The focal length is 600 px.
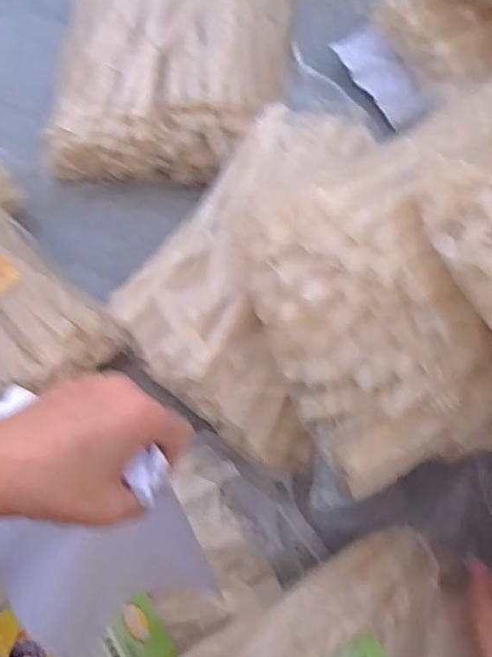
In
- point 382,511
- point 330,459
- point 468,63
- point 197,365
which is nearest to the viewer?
point 330,459

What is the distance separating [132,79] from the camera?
2.192 ft

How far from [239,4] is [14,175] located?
12.99 inches

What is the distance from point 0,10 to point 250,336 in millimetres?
602

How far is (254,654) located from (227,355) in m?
0.252

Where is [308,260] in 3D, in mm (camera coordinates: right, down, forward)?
(49, -54, 485)

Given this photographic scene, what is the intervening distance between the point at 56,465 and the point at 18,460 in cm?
1.8

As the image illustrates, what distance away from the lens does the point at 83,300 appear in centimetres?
59.1

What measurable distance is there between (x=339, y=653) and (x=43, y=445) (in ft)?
1.093

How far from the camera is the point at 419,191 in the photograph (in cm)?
46.8

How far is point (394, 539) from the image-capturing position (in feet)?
1.757

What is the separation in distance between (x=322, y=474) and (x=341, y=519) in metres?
0.153

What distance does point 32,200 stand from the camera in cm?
66.9

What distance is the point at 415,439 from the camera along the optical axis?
477 mm

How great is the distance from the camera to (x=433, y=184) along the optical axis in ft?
1.512

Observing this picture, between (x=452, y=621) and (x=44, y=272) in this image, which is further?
(x=44, y=272)

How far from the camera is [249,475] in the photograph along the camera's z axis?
565 millimetres

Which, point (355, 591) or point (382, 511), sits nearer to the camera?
point (355, 591)

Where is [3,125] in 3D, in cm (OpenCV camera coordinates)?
(-28.3, -23.6, 68.5)

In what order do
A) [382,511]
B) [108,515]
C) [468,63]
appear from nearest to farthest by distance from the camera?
[108,515] < [382,511] < [468,63]

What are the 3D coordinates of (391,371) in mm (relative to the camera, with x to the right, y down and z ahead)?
(112, 33, 469)

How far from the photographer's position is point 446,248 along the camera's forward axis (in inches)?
17.52

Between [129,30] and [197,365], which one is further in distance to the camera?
[129,30]
